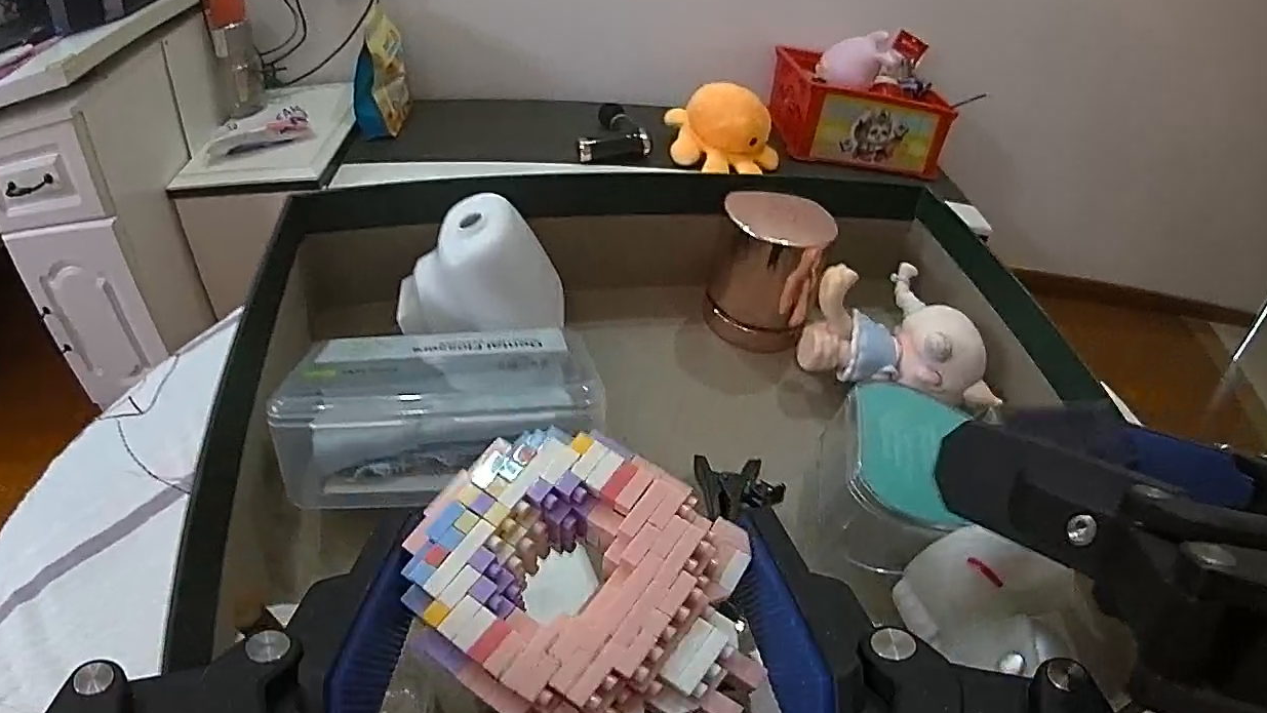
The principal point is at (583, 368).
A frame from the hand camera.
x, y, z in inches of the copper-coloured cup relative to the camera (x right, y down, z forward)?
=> 2.8, -1.0, 9.0
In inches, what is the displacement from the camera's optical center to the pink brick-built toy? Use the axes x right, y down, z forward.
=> 0.5, 1.7, 3.6
